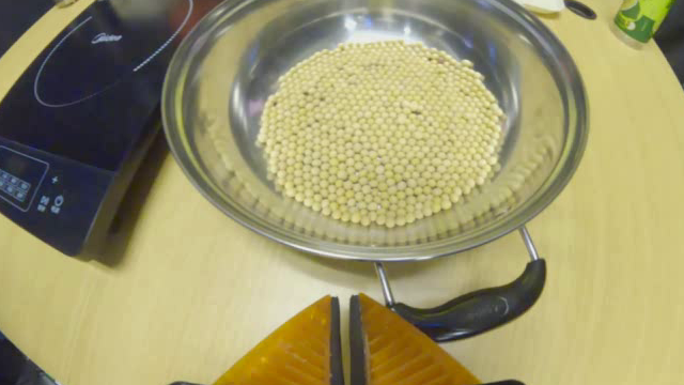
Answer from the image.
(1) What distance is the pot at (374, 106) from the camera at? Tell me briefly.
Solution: About 24.7 centimetres.
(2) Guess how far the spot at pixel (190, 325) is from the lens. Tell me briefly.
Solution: Close to 20.1 centimetres.
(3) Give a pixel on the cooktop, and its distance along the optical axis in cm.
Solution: (80, 96), 22.8 centimetres
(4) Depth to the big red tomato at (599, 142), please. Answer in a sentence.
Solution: I don't see the big red tomato anywhere in the frame.
